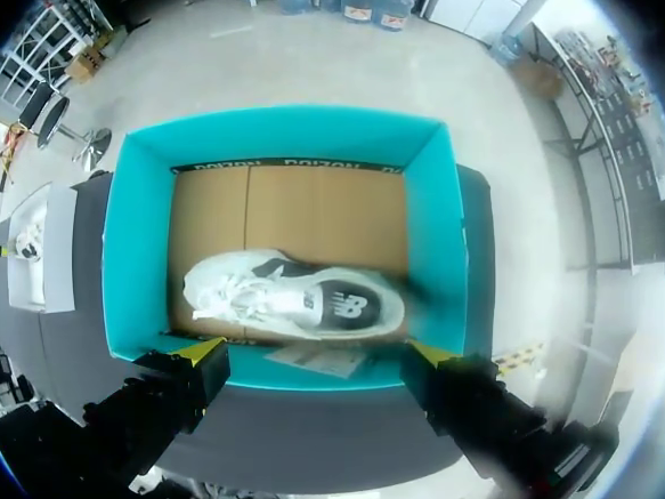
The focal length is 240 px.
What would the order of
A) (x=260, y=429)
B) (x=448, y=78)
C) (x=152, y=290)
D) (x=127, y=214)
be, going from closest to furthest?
1. (x=127, y=214)
2. (x=152, y=290)
3. (x=260, y=429)
4. (x=448, y=78)

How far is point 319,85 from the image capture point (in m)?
0.378

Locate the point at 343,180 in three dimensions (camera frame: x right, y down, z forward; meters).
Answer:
(0.018, -0.106, 0.364)

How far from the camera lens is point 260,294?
0.259 m

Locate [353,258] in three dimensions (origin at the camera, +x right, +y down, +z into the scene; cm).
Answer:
(3.0, 1.3, 35.6)

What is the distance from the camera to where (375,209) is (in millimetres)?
365

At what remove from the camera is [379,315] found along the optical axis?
25.8cm

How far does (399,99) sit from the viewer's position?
38.9 cm

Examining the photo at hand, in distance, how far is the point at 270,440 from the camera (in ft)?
1.060

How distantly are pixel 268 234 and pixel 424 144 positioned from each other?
256 millimetres

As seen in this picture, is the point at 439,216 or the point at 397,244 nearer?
the point at 439,216

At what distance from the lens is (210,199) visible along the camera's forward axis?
346 mm

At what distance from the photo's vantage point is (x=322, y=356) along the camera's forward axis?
10.93 inches

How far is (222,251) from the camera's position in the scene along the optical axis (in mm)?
342

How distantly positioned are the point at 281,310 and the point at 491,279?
14.98 inches

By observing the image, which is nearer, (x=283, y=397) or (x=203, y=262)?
(x=203, y=262)

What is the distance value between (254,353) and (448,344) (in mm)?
236

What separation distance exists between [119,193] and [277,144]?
0.720 ft

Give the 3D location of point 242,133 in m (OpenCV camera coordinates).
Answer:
(-0.108, -0.143, 0.256)

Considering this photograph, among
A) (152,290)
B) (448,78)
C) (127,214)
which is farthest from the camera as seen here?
(448,78)

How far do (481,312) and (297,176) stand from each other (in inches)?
15.93

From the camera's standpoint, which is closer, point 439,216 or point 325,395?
point 439,216

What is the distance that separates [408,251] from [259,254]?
22.4cm
